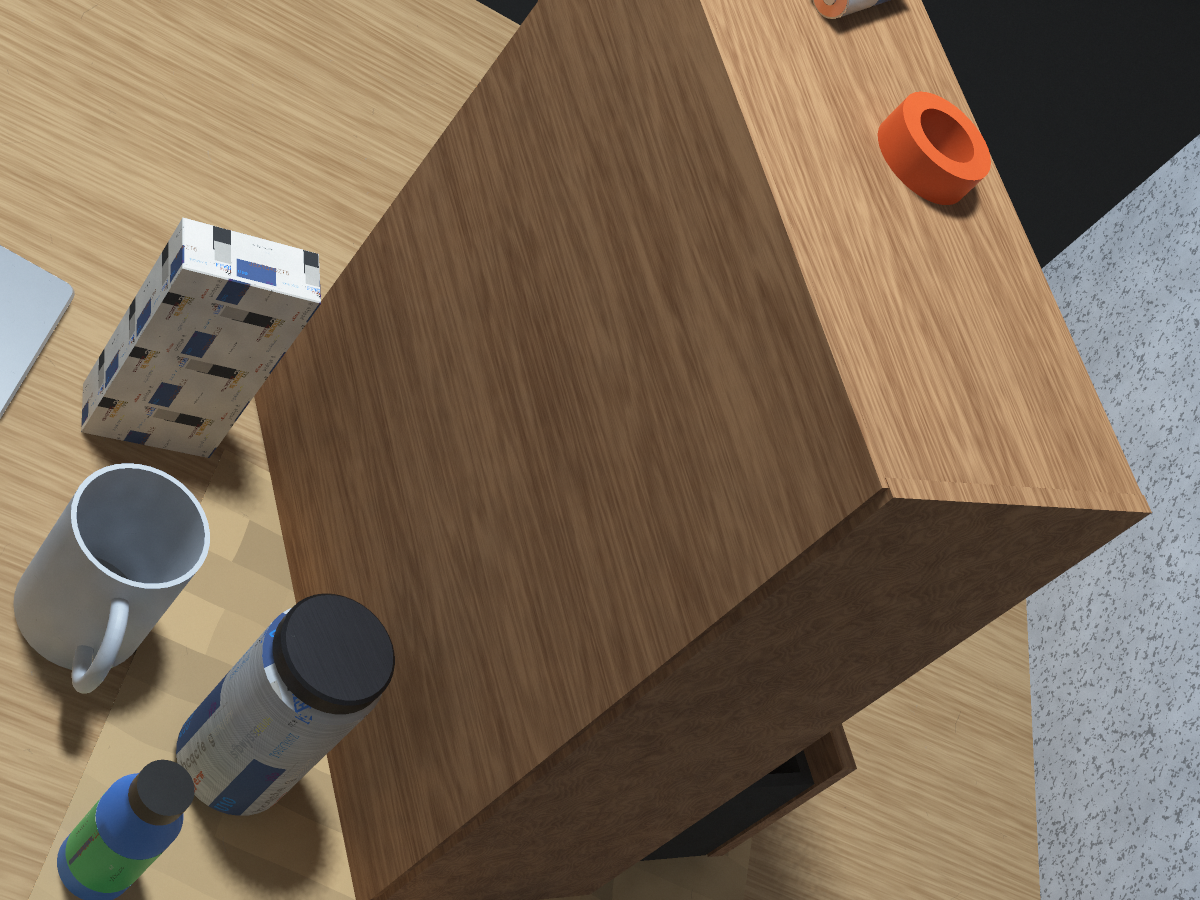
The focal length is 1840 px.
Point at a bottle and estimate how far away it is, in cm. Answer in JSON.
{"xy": [125, 831], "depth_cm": 92.5}
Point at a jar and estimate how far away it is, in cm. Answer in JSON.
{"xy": [286, 703], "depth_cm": 95.4}
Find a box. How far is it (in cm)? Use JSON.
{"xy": [200, 339], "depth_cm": 107.1}
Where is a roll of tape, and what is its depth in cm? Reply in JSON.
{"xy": [934, 148], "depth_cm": 84.7}
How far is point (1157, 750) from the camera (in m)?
1.321
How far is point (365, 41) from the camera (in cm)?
147.3
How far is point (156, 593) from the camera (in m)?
0.989
